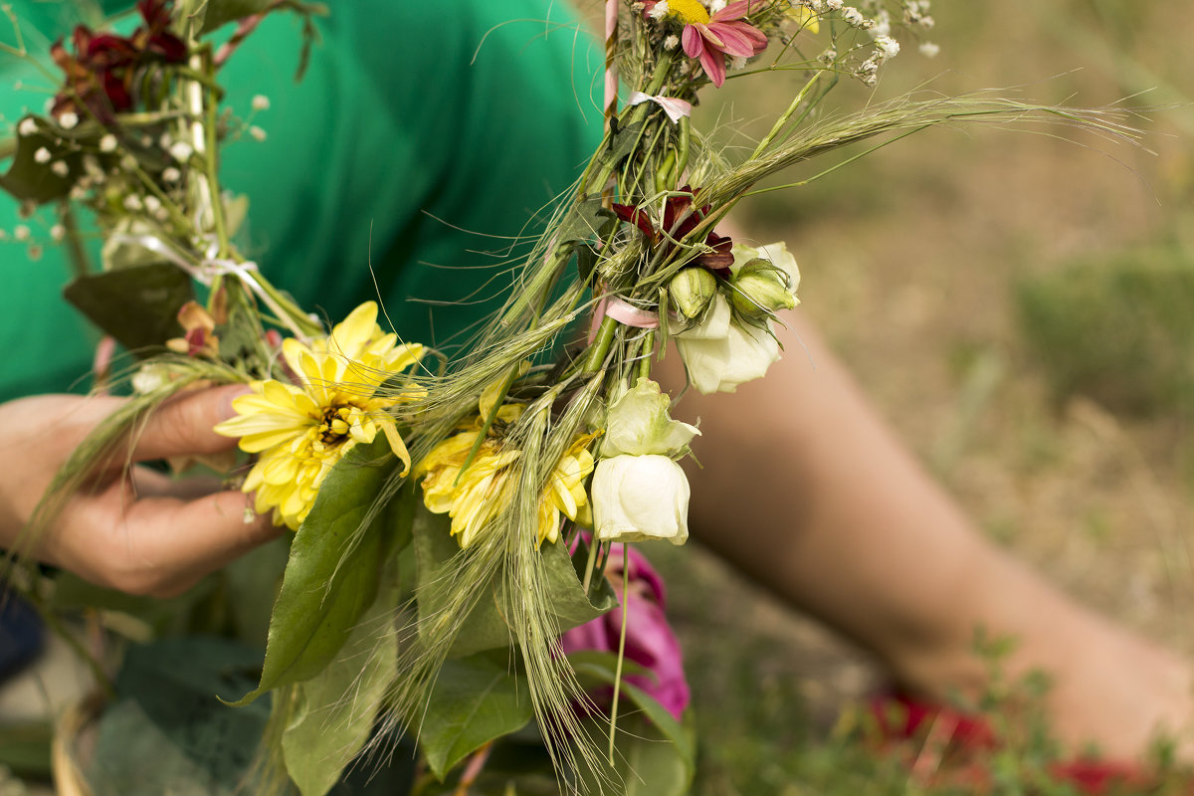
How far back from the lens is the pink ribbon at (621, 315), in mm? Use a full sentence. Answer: The depth of the pink ribbon at (621, 315) is 415 millimetres.
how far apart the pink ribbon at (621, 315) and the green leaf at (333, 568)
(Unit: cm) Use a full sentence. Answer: The green leaf at (333, 568) lies at a distance from the pink ribbon at (621, 315) of about 12.6 centimetres.
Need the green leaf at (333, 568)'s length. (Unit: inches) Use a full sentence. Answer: The longest visible dimension of the green leaf at (333, 568) is 3.8 inches.
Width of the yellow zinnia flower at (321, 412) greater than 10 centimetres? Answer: no
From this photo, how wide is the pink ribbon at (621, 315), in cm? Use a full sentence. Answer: The width across the pink ribbon at (621, 315) works out to 0.7 centimetres.
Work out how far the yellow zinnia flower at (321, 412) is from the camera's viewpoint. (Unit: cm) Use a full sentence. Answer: From the lens, the yellow zinnia flower at (321, 412) is about 45.7 centimetres away.
